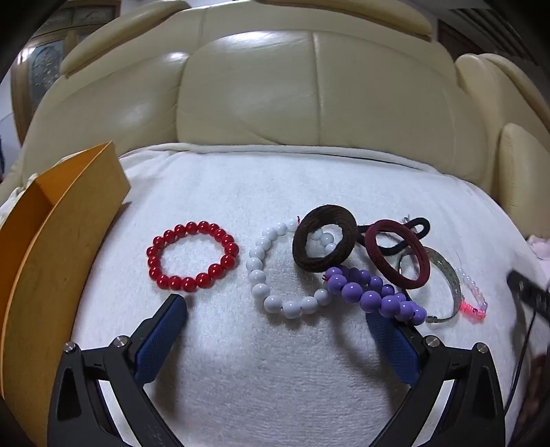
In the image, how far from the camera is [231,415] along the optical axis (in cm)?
6.0

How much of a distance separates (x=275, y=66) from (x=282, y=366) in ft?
1.11

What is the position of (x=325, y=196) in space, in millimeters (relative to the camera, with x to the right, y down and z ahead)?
(42, -33, 172)

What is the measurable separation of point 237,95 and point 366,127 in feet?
0.62

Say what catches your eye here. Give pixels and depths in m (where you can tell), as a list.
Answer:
- white bead bracelet (261, 292)
- white fluffy towel (275, 192): 0.175 m
- cream leather sofa (309, 89): 0.233 m
- maroon hair ring (398, 256)
- brown fabric ring (323, 242)
- red bead bracelet (192, 256)

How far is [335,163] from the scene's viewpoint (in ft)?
0.76

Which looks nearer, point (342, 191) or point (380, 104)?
point (342, 191)

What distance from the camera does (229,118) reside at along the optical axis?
26.2 cm

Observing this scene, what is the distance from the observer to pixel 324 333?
8.6cm

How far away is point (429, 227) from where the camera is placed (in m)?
0.13

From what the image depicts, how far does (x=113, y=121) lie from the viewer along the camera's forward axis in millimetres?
261

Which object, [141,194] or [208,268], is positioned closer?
[208,268]

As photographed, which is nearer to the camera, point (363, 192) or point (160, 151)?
point (363, 192)

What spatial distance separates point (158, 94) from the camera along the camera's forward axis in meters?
0.27

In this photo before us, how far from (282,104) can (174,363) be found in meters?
0.29

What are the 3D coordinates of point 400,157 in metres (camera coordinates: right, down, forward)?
(0.183, -0.114, 0.253)

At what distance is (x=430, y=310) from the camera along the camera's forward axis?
0.09 m

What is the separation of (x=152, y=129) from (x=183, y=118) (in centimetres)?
6.3
